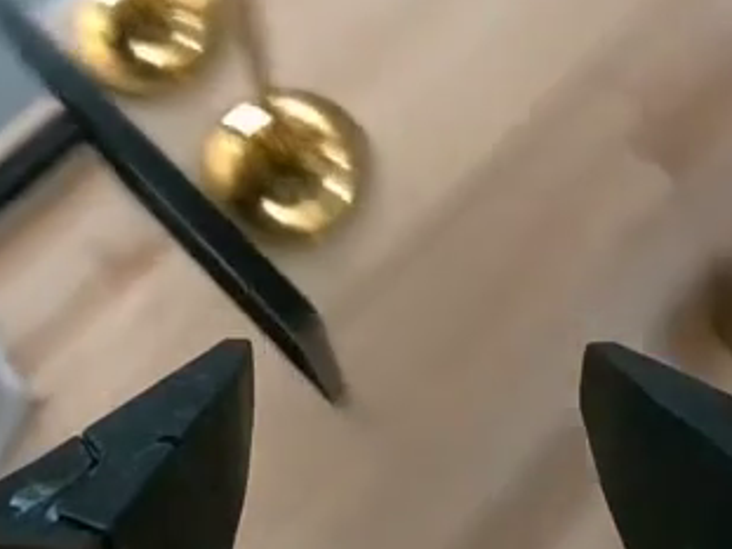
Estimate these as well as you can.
What's the camera depth reading for pixel (455, 88)?
=> 31.4 cm
How far apart, point to point, are pixel (455, 88) and pixel (429, 309)?
=> 15.8 cm
What is the depth value of pixel (606, 526)?
=> 40.0 cm
Depth check: is pixel (568, 116) in front of pixel (290, 8) from the camera's point of view? True or false?
=> false
need distance pixel (290, 8) to pixel (50, 76)
=> 10.6 cm
